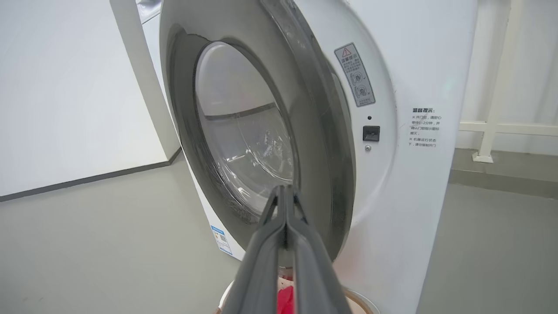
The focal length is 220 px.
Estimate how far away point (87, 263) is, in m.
0.89
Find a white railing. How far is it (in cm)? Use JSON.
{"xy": [489, 127], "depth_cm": 90.8}
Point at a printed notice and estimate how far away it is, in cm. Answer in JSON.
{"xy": [347, 55], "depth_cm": 28.2}
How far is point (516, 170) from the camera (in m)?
0.86
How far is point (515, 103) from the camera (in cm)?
87.2
